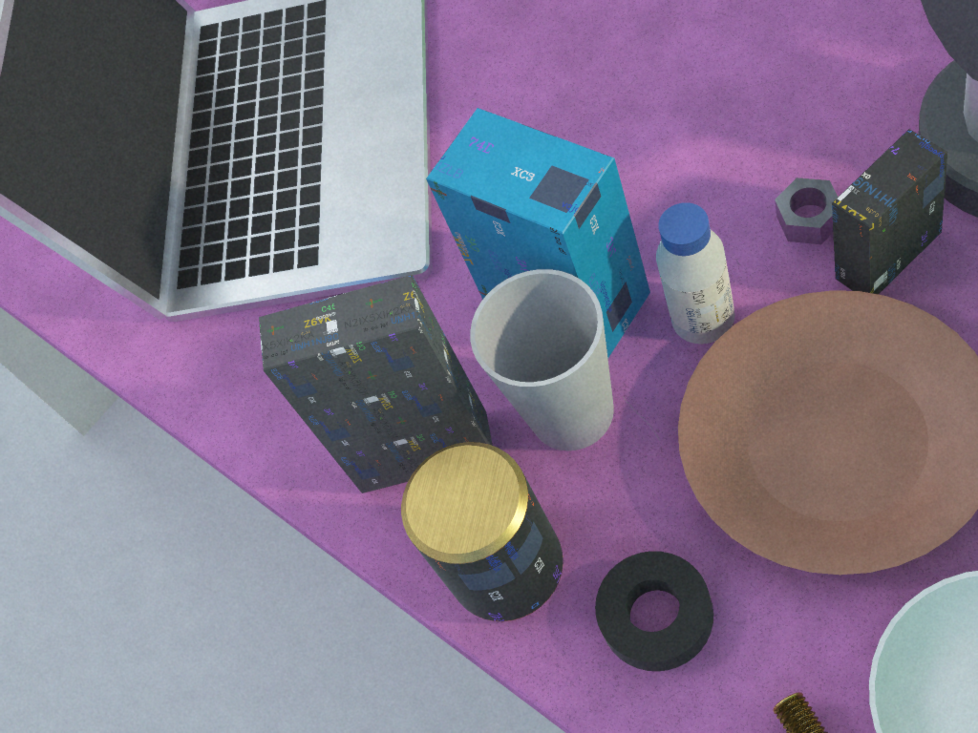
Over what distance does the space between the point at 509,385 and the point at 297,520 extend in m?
0.206

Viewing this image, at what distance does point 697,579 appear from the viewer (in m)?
0.807

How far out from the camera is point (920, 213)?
2.800 ft

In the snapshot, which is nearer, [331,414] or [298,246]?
[331,414]

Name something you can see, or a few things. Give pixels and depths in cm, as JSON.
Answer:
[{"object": "can", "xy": [482, 531], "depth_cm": 75.4}, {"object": "box", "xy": [373, 380], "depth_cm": 79.0}]

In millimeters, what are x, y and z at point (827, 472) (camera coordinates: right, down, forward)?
(207, 65, 835)

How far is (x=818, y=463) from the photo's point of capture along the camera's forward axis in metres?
0.839

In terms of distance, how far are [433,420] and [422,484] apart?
0.072m

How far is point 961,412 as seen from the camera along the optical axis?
82.2 cm

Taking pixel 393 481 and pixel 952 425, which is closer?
pixel 952 425

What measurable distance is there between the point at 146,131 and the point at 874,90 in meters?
0.543

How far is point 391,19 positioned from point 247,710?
1.068 meters

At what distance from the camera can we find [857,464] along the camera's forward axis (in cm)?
83.3

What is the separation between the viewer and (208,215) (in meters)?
1.044

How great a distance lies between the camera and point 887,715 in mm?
743

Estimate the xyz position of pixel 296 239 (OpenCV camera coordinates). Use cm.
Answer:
(-14.3, -9.5, 101.3)

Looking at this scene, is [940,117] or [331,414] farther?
[940,117]

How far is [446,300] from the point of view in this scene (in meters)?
0.969
